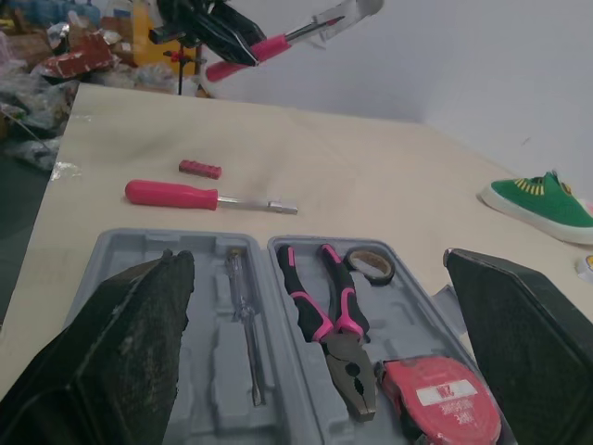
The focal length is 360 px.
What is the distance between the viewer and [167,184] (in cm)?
35.2

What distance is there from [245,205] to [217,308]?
0.532 ft

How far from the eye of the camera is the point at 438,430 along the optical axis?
185mm

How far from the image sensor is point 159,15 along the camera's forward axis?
323 millimetres

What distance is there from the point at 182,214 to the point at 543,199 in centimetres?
47.6

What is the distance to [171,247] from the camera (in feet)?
0.927

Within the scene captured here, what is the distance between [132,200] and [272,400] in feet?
0.781

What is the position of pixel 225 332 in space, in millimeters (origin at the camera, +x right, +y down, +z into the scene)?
(-43, 66, 218)

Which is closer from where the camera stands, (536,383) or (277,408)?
(536,383)

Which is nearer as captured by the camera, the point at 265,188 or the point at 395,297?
the point at 395,297

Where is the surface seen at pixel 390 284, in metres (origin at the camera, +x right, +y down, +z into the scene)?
(0.078, 0.053, 0.305)

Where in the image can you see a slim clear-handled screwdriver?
(243, 316)

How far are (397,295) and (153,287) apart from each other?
0.251 m

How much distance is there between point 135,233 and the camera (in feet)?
0.910

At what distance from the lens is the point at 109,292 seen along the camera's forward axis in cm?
6.6

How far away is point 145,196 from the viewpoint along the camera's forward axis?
1.126 ft

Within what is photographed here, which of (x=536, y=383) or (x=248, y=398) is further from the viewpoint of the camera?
(x=248, y=398)

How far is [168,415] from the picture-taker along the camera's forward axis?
0.075 metres
